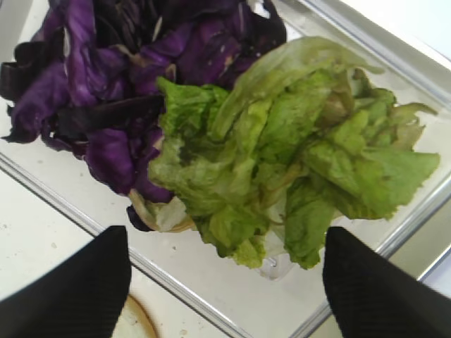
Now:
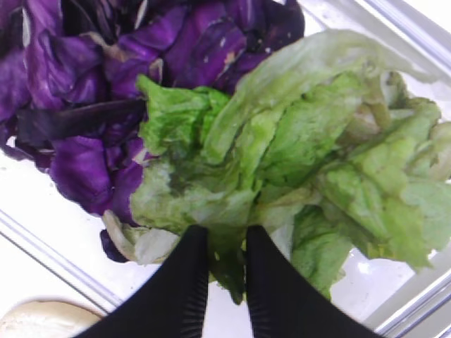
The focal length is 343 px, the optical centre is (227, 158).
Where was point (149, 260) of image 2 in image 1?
[168, 227]
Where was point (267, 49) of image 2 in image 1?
[258, 54]
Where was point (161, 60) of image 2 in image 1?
[174, 65]
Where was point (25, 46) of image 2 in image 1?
[66, 56]
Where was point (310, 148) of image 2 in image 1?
[294, 130]
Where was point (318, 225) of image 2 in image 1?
[306, 195]
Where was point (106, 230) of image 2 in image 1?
[132, 205]
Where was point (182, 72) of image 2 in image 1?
[191, 73]
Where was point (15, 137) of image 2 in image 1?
[53, 133]
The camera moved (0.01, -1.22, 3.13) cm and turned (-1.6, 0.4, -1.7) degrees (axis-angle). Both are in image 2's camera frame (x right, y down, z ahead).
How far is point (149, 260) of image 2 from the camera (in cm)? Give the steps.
Same point in image 1: (168, 227)
Lens distortion: small
Corrected for the turn = (168, 227) rotated by (1.6, -0.4, 1.7) degrees = (164, 215)
Disparity in y = 215 − 260 = -45 px
Pixels from centre = 215 − 158 = 57 px
Depth = (focal length × move down − pixels from centre × move ahead) / disparity = (343 × (-1.22) − 57 × 3.13) / (-45) = (-418.46 − 178.41) / (-45) = -596.87 / (-45) = 13.3 cm
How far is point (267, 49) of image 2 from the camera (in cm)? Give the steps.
Same point in image 1: (258, 54)
Lens distortion: small
Corrected for the turn = (258, 54) rotated by (1.6, -0.4, 1.7) degrees = (259, 44)
Disparity in x = 259 − 267 = -8 px, too small to triangulate
Estimated depth ≈ 12.2 cm
